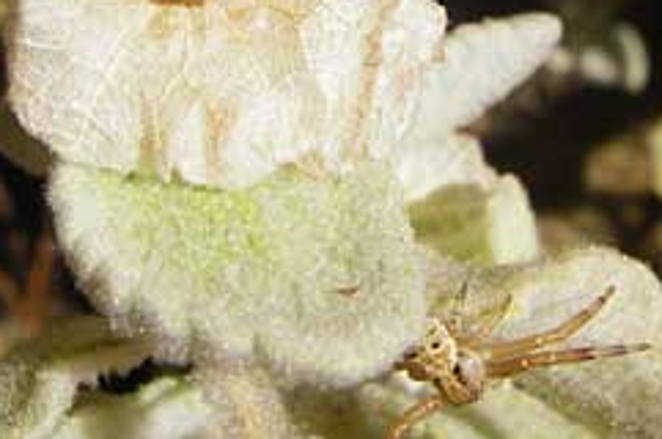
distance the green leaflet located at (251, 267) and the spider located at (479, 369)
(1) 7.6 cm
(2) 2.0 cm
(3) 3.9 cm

2

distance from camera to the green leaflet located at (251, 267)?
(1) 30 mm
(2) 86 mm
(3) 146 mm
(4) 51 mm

3

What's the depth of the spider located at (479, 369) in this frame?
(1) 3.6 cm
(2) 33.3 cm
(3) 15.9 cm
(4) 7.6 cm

3

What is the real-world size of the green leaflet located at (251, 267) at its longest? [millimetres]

19 mm

